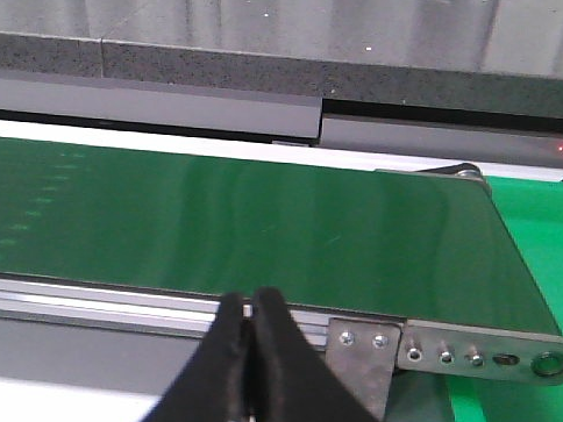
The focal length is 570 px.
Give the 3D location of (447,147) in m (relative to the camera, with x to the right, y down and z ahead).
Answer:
(0.171, -0.067, 0.603)

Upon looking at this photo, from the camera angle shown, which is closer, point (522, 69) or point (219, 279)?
point (219, 279)

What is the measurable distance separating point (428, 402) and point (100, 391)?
180 mm

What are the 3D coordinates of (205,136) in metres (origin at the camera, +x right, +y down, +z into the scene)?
(-0.081, -0.080, 0.605)

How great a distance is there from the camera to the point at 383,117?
1.951ft

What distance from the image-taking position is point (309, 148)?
59.6 centimetres

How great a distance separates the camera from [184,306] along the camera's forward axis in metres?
0.282

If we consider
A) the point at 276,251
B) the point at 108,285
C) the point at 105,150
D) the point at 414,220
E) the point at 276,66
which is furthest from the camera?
the point at 276,66

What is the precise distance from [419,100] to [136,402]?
1.276 ft

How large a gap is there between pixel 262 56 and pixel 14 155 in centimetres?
25.4

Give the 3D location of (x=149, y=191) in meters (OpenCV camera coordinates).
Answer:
(-0.084, -0.013, 0.360)

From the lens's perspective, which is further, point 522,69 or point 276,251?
point 522,69

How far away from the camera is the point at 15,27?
550mm

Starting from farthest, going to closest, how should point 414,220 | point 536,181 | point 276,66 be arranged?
point 276,66 > point 536,181 > point 414,220

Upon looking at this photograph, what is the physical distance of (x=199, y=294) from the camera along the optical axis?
28.2 centimetres

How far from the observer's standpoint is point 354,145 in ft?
1.991

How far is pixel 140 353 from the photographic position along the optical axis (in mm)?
340

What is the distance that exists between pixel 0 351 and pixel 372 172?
0.861 ft

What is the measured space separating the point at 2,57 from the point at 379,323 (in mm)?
467

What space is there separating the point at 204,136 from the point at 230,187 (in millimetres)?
247

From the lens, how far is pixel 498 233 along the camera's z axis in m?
0.352

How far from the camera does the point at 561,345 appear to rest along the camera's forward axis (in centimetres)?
27.6

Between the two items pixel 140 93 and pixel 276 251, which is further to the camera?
pixel 140 93
